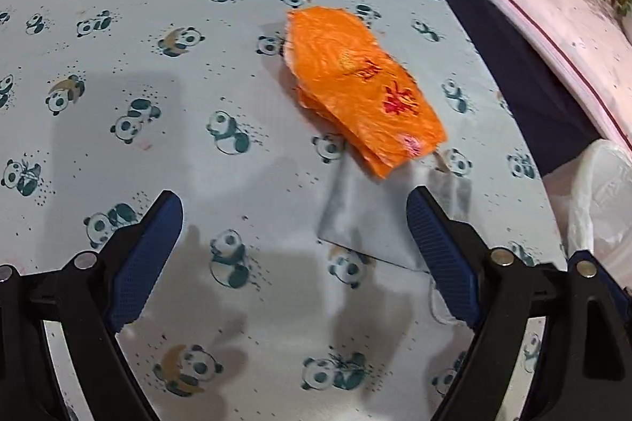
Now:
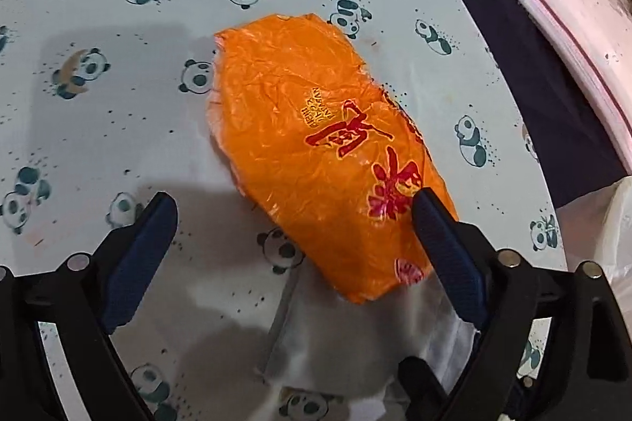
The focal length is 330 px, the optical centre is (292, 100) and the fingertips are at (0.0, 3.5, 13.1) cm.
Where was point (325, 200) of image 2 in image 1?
[358, 102]
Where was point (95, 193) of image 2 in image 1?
[198, 112]
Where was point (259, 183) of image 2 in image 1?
[318, 91]
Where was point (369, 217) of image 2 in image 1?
[385, 113]
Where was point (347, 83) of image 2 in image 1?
[365, 48]
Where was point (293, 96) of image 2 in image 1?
[333, 51]
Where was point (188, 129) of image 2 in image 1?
[264, 74]
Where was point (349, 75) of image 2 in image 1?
[367, 44]
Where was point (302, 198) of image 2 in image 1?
[344, 100]
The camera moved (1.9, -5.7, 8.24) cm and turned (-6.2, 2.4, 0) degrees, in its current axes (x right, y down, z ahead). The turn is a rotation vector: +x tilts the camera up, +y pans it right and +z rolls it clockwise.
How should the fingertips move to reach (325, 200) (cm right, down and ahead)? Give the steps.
Match in image 1: (358, 102)
Lens distortion: small
With the camera's turn undone = (358, 102) rotated by (6.2, -2.4, 0) degrees = (344, 66)
Disparity in y = 66 - 200 = -134 px
Pixels from centre = 66 - 100 = -34 px
Depth = (focal length · move down - pixels from centre · move ahead) / disparity = (330 · (-5.7) - (-34) · 8.24) / (-134) = (-1881 - (-280.16)) / (-134) = -1600.84 / (-134) = 11.9 cm
Right of the camera ≈ 1.3 cm
Down from the camera ≈ 3.8 cm
Offset = (right, down, depth) - fingertips = (1.3, 3.8, 11.9) - (0.0, 3.5, 13.1) = (1.3, 0.3, -1.2) cm
Is that point where the fingertips would close? yes
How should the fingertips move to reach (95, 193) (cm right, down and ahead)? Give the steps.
Match in image 1: (198, 112)
Lens distortion: too large to triangulate
Estimated depth ≈ 12.7 cm
Right of the camera ≈ -9.0 cm
Down from the camera ≈ 4.3 cm
Offset = (right, down, depth) - fingertips = (-9.0, 4.3, 12.7) - (0.0, 3.5, 13.1) = (-9.0, 0.8, -0.4) cm
Is that point where the fingertips would close? no
